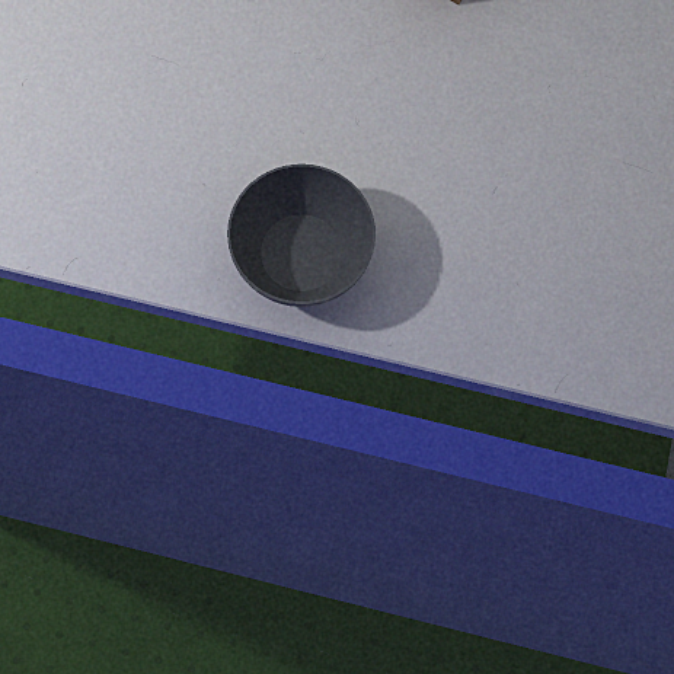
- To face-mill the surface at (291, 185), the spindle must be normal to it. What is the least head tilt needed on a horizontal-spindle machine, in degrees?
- Around 26°
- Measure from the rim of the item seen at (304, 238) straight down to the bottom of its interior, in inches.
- Around 1.8 inches
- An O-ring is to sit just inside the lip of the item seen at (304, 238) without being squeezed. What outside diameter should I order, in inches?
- Around 4.2 inches
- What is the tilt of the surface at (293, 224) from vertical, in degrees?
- Around 90°
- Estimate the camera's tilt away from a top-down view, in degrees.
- Around 15°
